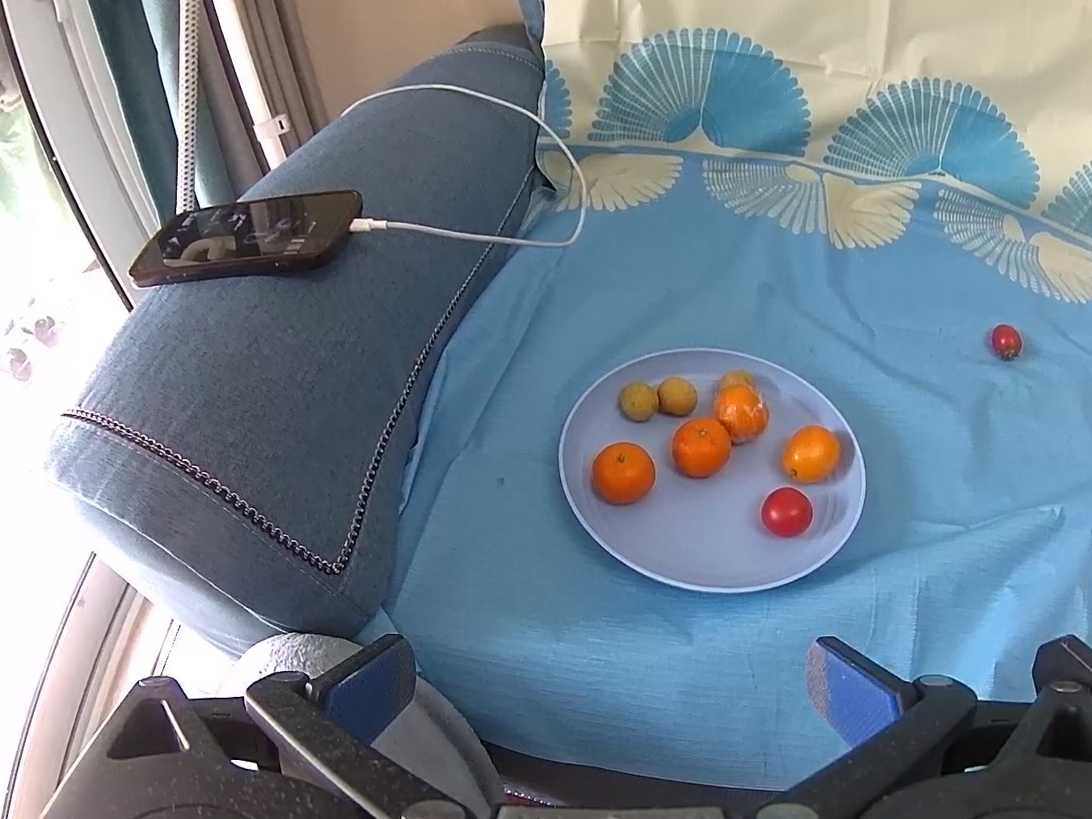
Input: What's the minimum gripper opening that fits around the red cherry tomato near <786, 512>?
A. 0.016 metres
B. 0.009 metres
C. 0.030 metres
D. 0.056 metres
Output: C
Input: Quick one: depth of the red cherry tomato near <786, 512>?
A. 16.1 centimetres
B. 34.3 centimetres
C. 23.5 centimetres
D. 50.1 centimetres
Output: B
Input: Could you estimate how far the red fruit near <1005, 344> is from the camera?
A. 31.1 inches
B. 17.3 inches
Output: B
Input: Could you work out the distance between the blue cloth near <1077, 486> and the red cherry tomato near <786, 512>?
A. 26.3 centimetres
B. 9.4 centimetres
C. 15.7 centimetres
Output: A
